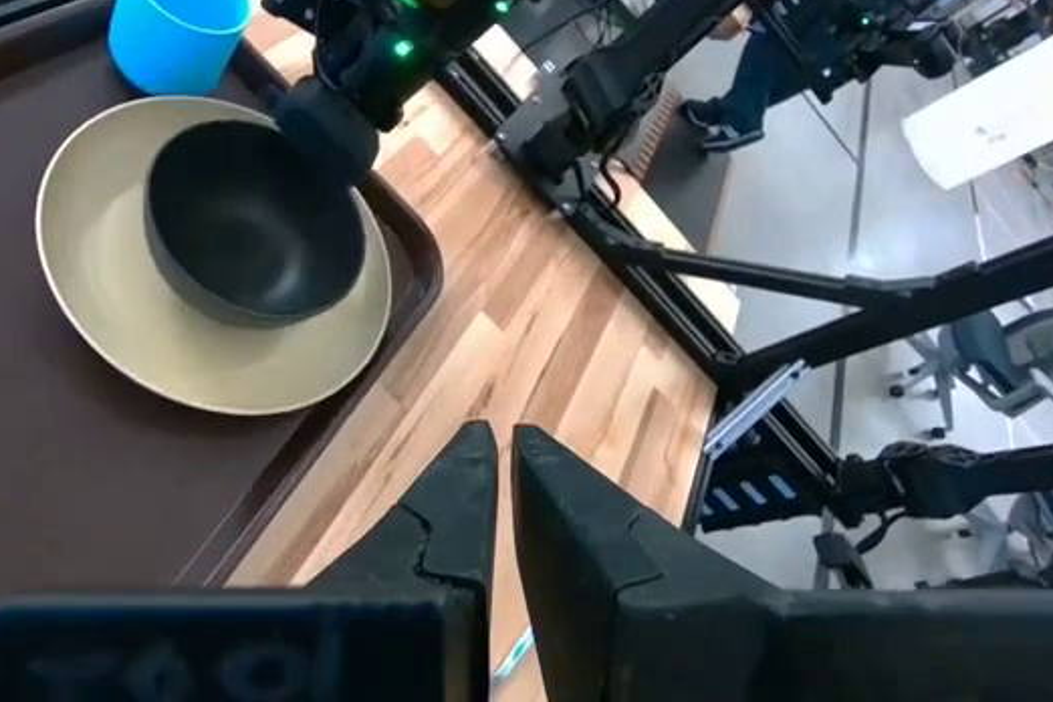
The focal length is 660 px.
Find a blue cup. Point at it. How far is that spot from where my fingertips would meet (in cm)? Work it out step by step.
Where the fingertips would meet: at (511, 458), depth ≈ 11.0 cm
Blue cup: at (180, 23), depth ≈ 44.3 cm
Forward = object depth - fingertip depth = 44.3 - 11.0 = 33.3 cm
Right of the fingertips ≈ -19.4 cm
Down from the fingertips ≈ -23.8 cm
Total distance = √(forward² + right² + down²) = √(33.3² + (-19.4)² + (-23.8)²) = 45.3 cm
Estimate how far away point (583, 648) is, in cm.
6.6
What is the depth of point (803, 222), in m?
3.48
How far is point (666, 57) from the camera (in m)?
0.60
